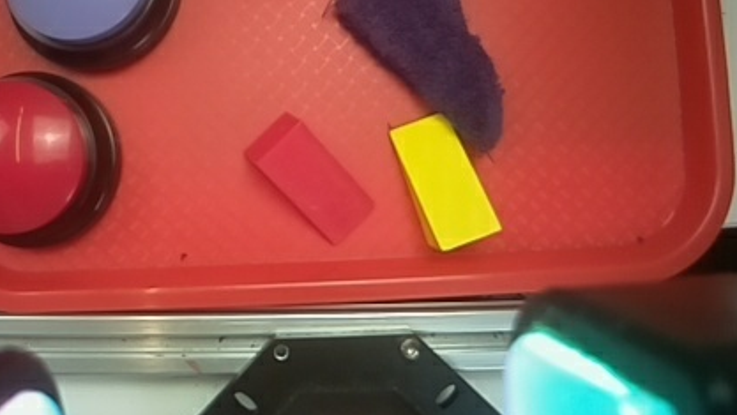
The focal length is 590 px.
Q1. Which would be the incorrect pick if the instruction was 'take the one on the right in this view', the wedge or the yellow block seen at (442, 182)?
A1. the wedge

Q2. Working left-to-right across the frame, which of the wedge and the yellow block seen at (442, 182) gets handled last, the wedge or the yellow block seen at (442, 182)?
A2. the yellow block

